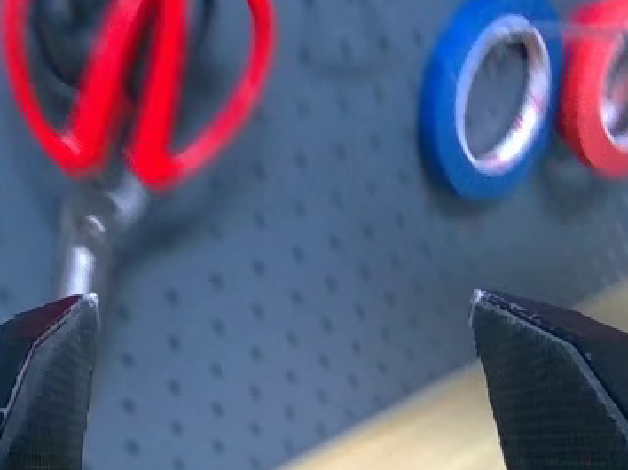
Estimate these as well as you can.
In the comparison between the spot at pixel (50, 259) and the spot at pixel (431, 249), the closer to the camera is the spot at pixel (50, 259).
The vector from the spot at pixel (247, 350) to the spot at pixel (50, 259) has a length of 12.3 centimeters.
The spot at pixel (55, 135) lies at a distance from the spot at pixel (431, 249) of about 26.0 centimeters.
